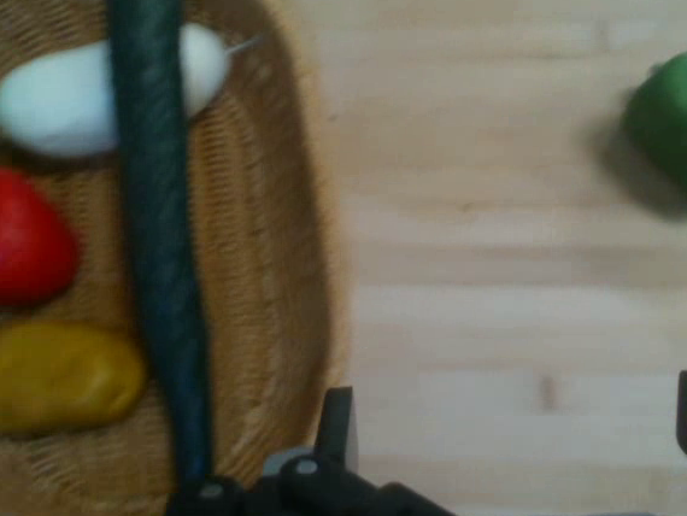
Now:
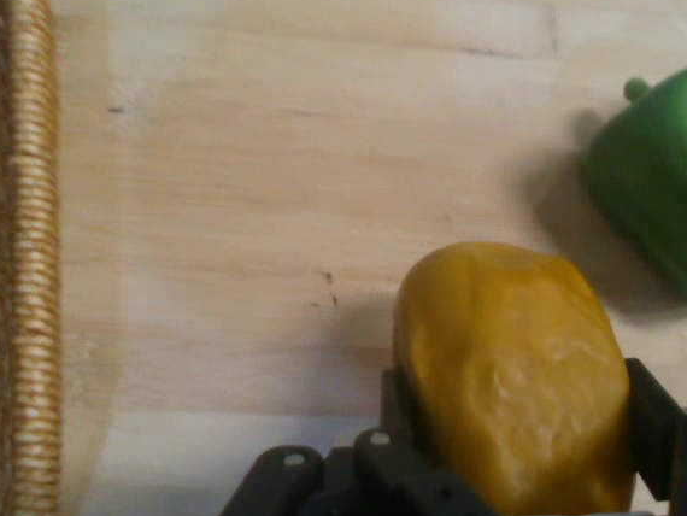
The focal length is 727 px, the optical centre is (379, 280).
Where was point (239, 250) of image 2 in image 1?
[410, 194]
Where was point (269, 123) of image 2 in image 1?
[423, 117]
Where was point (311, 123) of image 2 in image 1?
[448, 114]
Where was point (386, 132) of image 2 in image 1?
[496, 115]
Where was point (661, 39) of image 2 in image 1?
[683, 34]
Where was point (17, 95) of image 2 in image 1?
[301, 112]
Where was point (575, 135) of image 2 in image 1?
[622, 104]
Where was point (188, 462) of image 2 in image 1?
[390, 315]
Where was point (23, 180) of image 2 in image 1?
[310, 152]
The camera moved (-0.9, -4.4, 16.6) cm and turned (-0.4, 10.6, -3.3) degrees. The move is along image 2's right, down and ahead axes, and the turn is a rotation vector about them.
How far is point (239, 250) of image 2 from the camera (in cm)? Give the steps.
Same point in image 1: (410, 194)
Lens distortion: small
Corrected for the turn = (410, 194) rotated by (0.4, -10.6, 3.3) degrees = (280, 186)
Shift in y = 186 − 250 = -64 px
Pixels from centre = 186 − 280 = -94 px
Depth = (focal length × move down − pixels from centre × move ahead) / shift = (727 × (-4.4) − (-94) × 16.6) / (-64) = (-3198.8 − (-1560.4)) / (-64) = -1638.4 / (-64) = 25.6 cm
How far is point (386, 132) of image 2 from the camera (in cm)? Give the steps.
Same point in image 1: (496, 115)
Lens distortion: small
Corrected for the turn = (496, 115) rotated by (0.4, -10.6, 3.3) degrees = (370, 115)
Shift in y = 115 − 132 = -17 px
Pixels from centre = 115 − 280 = -165 px
Depth = (focal length × move down − pixels from centre × move ahead) / shift = (727 × (-4.4) − (-165) × 16.6) / (-17) = (-3198.8 − (-2739)) / (-17) = -459.8 / (-17) = 27.0 cm
